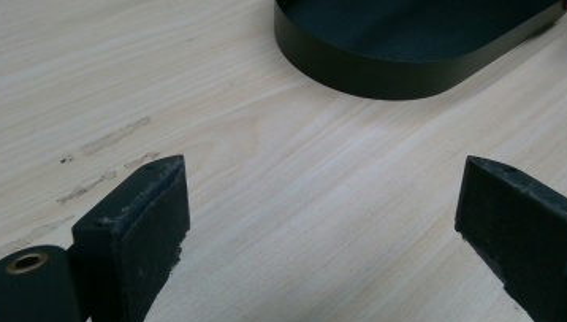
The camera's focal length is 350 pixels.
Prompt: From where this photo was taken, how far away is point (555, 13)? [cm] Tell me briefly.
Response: Depth: 25.4 centimetres.

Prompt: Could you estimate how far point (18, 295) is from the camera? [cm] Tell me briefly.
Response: Roughly 5.6 centimetres.

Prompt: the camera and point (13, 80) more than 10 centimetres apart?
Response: Yes

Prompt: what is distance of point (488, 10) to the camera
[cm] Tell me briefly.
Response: Somewhere near 27.5 centimetres.

